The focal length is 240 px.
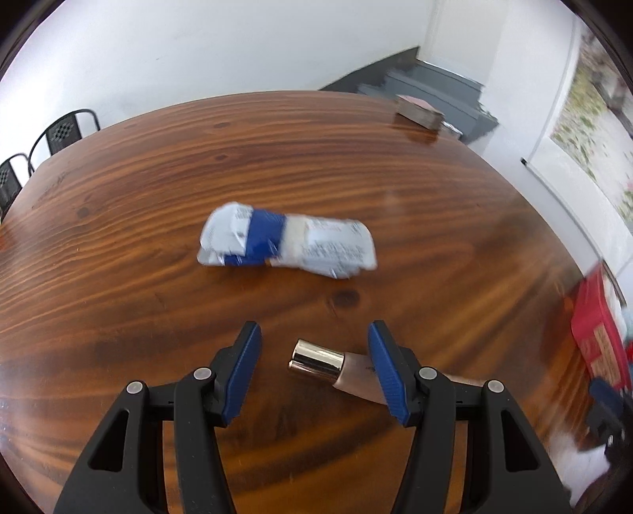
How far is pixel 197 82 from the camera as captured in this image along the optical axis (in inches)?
43.57

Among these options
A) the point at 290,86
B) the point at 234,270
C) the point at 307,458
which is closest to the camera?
the point at 307,458

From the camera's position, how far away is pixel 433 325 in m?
0.142

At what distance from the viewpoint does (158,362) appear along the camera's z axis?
10.8cm

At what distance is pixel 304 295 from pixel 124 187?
229mm

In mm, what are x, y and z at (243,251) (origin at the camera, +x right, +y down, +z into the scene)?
(-39, -7, 134)

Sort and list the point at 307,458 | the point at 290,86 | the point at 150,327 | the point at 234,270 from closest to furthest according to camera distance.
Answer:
1. the point at 307,458
2. the point at 150,327
3. the point at 234,270
4. the point at 290,86

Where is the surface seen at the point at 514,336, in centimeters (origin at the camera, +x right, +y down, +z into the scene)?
(16.4, 5.9, 13.9)

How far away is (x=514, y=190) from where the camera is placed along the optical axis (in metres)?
0.319

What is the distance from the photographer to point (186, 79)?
1.055 meters

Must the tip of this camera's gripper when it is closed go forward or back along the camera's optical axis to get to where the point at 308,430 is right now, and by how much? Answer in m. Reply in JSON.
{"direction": "back", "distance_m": 0.032}

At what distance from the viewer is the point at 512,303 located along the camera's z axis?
16.0cm

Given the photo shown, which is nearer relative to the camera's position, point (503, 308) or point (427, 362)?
point (427, 362)

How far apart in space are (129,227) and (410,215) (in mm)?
252

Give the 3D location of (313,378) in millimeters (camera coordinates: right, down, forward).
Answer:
(1, 60, 116)

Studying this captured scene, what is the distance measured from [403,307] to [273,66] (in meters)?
1.712

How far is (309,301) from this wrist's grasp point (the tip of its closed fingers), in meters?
0.018

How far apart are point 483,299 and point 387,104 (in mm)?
535

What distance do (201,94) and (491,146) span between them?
1.813 metres

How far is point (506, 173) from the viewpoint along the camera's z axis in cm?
93.7

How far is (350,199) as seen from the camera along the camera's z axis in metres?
0.210

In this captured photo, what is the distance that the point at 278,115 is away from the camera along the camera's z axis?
332 mm

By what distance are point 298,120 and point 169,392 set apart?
1.204ft

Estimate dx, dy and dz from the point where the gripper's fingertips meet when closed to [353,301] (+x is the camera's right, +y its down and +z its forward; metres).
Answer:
(0.026, -0.012, 0.017)

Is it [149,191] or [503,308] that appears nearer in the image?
[503,308]

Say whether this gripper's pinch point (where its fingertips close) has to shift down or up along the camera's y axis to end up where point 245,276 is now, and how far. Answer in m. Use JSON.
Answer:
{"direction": "up", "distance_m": 0.027}

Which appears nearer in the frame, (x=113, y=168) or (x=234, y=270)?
(x=234, y=270)
